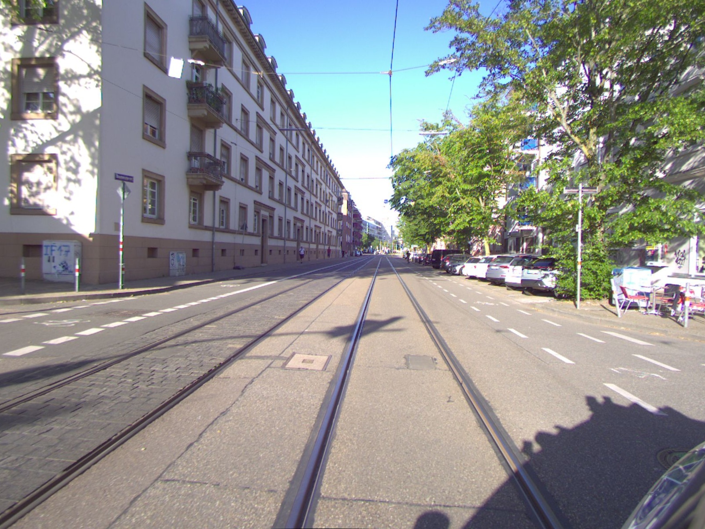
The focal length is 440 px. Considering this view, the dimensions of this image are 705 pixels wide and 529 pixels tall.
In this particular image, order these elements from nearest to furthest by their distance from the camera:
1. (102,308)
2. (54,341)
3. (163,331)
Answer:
(54,341)
(163,331)
(102,308)

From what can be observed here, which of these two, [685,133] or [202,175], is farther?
[202,175]

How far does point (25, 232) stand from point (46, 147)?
2932 mm

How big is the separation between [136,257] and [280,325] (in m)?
11.0

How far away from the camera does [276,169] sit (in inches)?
1483

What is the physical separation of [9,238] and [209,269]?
10.2 meters

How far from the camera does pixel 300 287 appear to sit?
16.6 meters

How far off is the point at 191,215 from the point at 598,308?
59.2 ft

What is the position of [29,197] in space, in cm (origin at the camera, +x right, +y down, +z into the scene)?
(-1133, -226, 1464)

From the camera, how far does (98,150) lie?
560 inches

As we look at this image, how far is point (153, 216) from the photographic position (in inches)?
696

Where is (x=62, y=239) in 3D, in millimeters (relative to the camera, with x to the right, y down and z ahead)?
(-9655, -791, 13964)

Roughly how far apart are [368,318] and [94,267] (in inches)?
407

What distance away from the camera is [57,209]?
47.1 ft

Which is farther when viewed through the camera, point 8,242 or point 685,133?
point 8,242

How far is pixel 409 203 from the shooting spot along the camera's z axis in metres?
45.4

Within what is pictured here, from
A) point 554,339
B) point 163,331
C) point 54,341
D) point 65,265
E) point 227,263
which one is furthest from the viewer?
point 227,263

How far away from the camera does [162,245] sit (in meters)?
18.5

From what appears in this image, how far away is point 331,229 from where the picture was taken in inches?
3086

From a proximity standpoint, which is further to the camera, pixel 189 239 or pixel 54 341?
pixel 189 239

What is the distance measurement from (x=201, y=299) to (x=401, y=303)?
5.62 meters

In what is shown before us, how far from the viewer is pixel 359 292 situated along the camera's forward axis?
49.9 ft

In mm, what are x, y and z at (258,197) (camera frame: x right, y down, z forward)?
(-7181, -4931, 32813)
